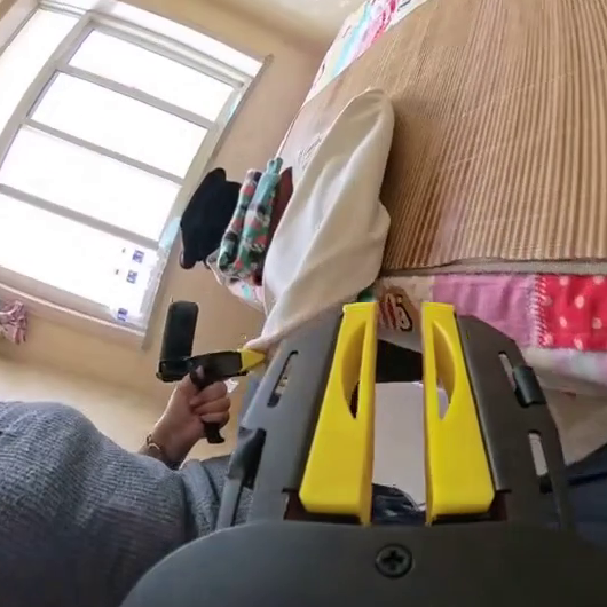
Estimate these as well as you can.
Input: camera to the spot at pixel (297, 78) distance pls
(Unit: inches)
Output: 71.3 in
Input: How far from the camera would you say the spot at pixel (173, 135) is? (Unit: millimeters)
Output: 1800 mm
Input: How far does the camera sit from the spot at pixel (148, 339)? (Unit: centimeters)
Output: 170.7 cm
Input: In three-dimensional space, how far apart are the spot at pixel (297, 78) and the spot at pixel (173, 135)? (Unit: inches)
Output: 33.4 in
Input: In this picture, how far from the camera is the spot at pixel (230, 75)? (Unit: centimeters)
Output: 184.5 cm
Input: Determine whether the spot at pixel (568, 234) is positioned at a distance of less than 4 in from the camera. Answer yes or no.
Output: no
